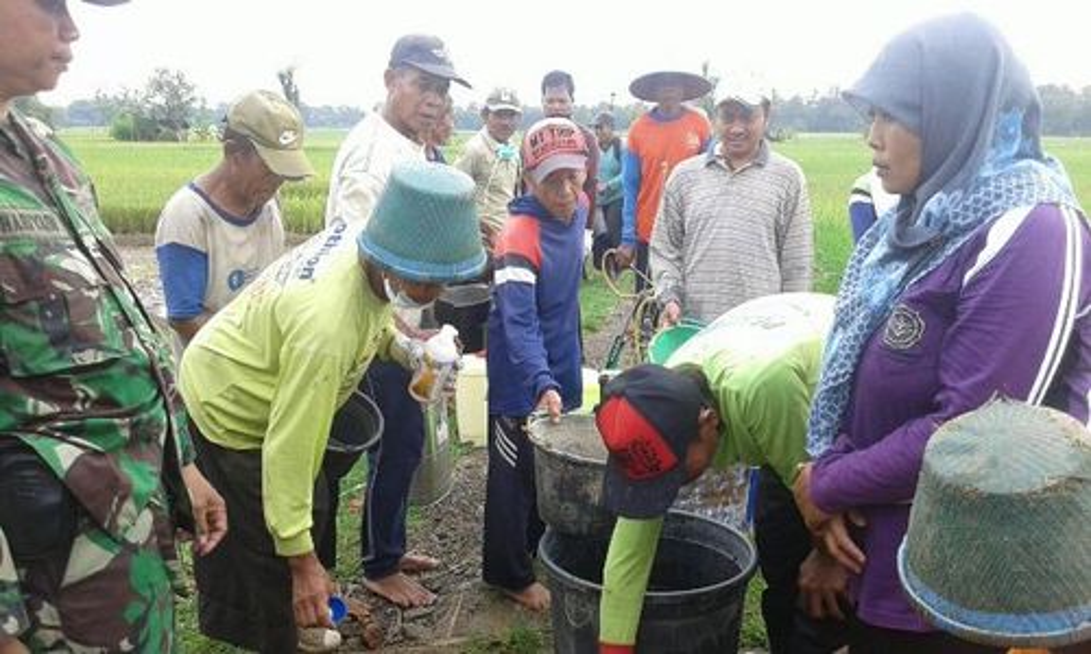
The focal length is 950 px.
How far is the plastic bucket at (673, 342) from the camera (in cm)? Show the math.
Opposite edges: (648, 361), (693, 321)
Physical size ~ 19.7 cm
Size in pixels = sqrt((693 - 648)**2 + (361 - 321)**2) = 60 px
Depth = focal length * physical size / size in pixels = 950 * 19.7 / 60 = 311.9 cm
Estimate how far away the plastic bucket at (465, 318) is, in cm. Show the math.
Opposite edges: (466, 283), (466, 353)
Physical size ~ 33.9 cm
Size in pixels = 353 - 283 = 70 px
Depth = focal length * physical size / size in pixels = 950 * 33.9 / 70 = 460.1 cm
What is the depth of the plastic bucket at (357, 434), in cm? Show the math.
Opposite edges: (377, 404), (325, 468)
Physical size ~ 23.2 cm
Size in pixels = sqrt((377 - 325)**2 + (468 - 404)**2) = 82 px
Depth = focal length * physical size / size in pixels = 950 * 23.2 / 82 = 268.8 cm
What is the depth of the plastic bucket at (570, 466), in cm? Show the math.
Opposite edges: (564, 415), (578, 535)
Physical size ~ 33.3 cm
Size in pixels = sqrt((578 - 564)**2 + (535 - 415)**2) = 121 px
Depth = focal length * physical size / size in pixels = 950 * 33.3 / 121 = 261.4 cm
